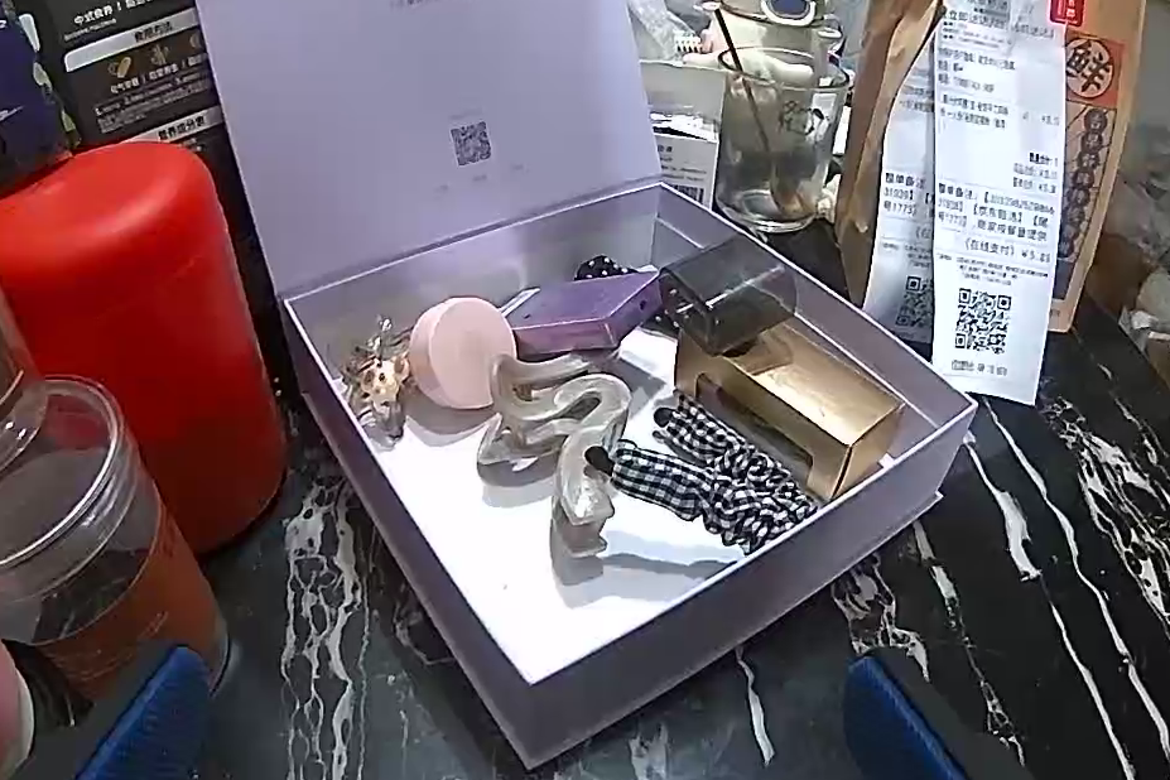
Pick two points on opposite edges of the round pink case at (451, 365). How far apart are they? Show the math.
Physical size ≈ 5.3 cm
Endpoints: (433, 403), (485, 299)
Size in the image = √((485 - 433)² + (403 - 299)²) = 116 px
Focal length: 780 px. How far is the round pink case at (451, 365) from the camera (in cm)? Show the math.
Distance = focal length · physical size / size in the image = 780 · 5.3 / 116 = 35.6 cm
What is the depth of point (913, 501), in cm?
29.3
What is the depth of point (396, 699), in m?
0.26
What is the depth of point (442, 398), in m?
0.34
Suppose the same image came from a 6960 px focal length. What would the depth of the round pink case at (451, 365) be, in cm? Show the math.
Distance = focal length · physical size / size in the image = 6960 · 5.3 / 116 = 318.0 cm
